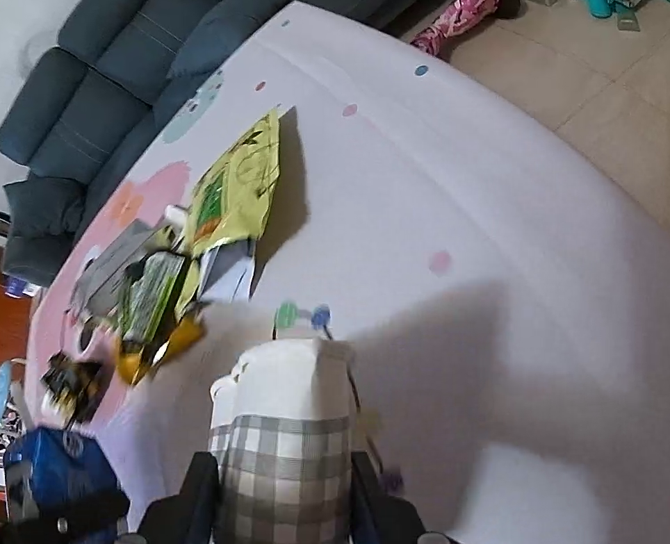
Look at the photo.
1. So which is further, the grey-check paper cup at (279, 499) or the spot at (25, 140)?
The spot at (25, 140) is the more distant one.
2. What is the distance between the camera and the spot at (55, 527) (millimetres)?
It's about 135 millimetres away.
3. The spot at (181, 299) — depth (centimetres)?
28.7 centimetres.
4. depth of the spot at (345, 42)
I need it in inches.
Close to 13.5 inches.
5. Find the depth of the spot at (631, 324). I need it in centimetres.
Depth: 13.7 centimetres.
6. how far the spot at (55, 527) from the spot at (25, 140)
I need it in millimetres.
It's about 2007 millimetres.
